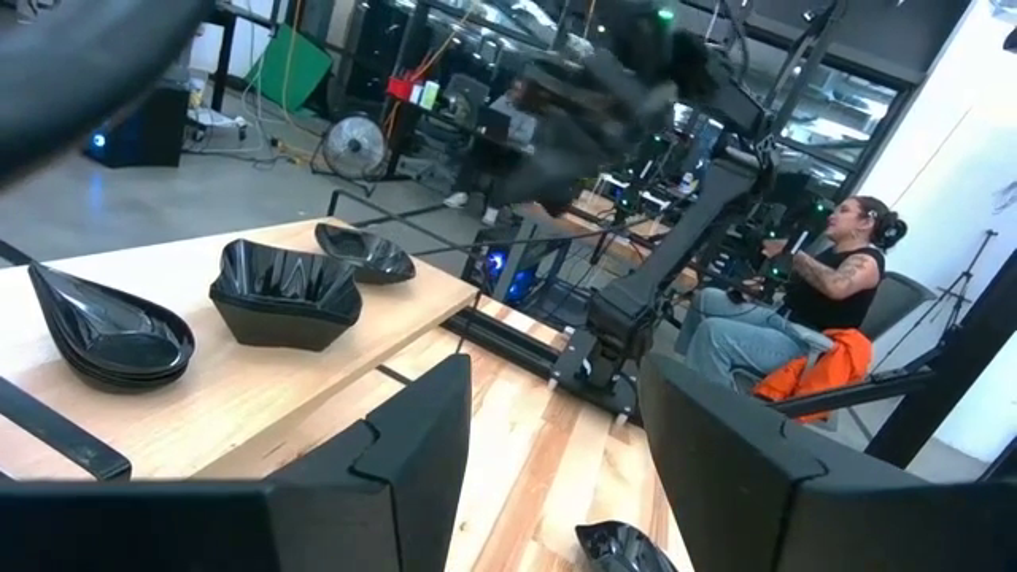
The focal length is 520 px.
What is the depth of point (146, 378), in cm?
25.1
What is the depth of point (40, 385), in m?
0.241
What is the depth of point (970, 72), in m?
3.238
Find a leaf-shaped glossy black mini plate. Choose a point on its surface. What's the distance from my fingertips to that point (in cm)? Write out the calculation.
Where the fingertips would meet: at (559, 381), depth: about 11.0 cm
Leaf-shaped glossy black mini plate: at (358, 247), depth: about 48.6 cm
Ahead = object depth - fingertip depth = 48.6 - 11.0 = 37.6 cm
Right of the fingertips: about -15.5 cm
Down from the fingertips: about -6.1 cm
Total distance = sqrt(ahead^2 + right^2 + down^2) = sqrt(37.6^2 + (-15.5)^2 + (-6.1)^2) = 41.1 cm
